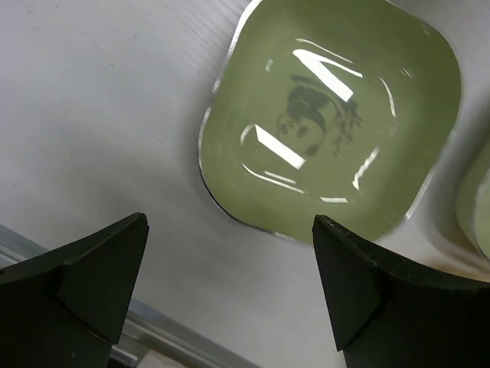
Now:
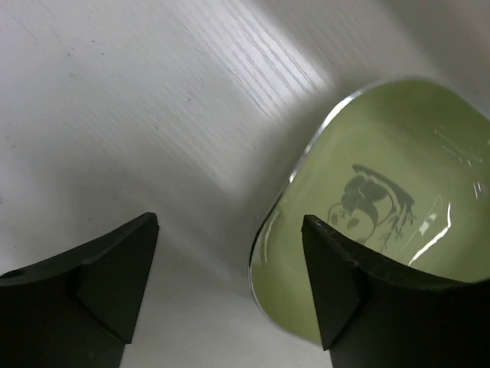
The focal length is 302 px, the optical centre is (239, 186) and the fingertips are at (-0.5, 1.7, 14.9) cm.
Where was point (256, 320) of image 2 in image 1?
[234, 231]
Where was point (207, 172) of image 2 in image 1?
[161, 97]
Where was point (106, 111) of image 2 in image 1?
[69, 57]
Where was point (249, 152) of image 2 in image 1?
[194, 75]
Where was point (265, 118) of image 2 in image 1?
[203, 43]
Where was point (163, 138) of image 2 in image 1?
[119, 74]
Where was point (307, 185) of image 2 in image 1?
[246, 96]
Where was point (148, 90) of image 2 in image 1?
[100, 33]
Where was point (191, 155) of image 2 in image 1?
[145, 84]
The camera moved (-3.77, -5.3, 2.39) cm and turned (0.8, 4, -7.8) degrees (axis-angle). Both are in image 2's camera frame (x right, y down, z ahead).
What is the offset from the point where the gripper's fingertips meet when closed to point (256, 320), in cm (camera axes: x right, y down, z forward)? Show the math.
Same point in image 1: (234, 231)
Lens distortion: small
Corrected for the turn = (234, 231) rotated by (-0.8, -4, 7.8) degrees = (206, 233)
Disparity in y = 233 - 320 = -87 px
Pixels from centre = 233 - 186 = 47 px
Depth = (focal length * move down - pixels from centre * move ahead) / disparity = (302 * (-5.3) - 47 * 2.39) / (-87) = (-1600.6 - 112.33) / (-87) = -1712.93 / (-87) = 19.7 cm
Right of the camera = (x - centre x) * depth / focal length = (256 - 239) * 19.7 / 302 = 1.1 cm
Down from the camera = (y - centre y) * depth / focal length = (320 - 186) * 19.7 / 302 = 8.7 cm
Offset = (right, down, depth) - fingertips = (1.1, 8.7, 19.7) - (-0.5, 1.7, 14.9) = (1.6, 7.0, 4.8) cm
Would closing now pinch that exact spot? no
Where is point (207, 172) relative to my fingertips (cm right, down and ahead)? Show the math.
Same point in image 1: (161, 97)
Lens distortion: small
Corrected for the turn = (161, 97) rotated by (-0.8, -4, 7.8) degrees = (151, 89)
Disparity in y = 89 - 172 = -83 px
Pixels from centre = 89 - 186 = -97 px
Depth = (focal length * move down - pixels from centre * move ahead) / disparity = (302 * (-5.3) - (-97) * 2.39) / (-83) = (-1600.6 - (-231.83)) / (-83) = -1368.77 / (-83) = 16.5 cm
Right of the camera = (x - centre x) * depth / focal length = (207 - 239) * 16.5 / 302 = -1.7 cm
Down from the camera = (y - centre y) * depth / focal length = (172 - 186) * 16.5 / 302 = -0.8 cm
Offset = (right, down, depth) - fingertips = (-1.7, -0.8, 16.5) - (-0.5, 1.7, 14.9) = (-1.2, -2.5, 1.6) cm
Would closing now pinch that exact spot? no
